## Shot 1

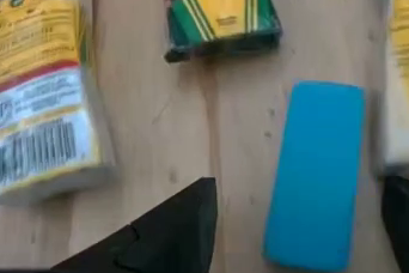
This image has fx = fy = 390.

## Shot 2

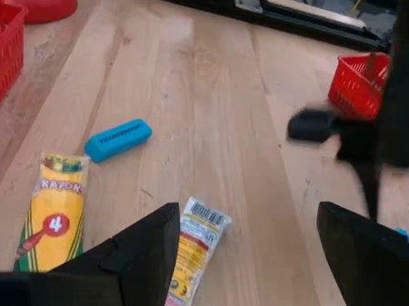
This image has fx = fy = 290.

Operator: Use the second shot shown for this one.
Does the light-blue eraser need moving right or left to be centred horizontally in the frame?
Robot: right
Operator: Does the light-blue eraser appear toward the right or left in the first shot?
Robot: right
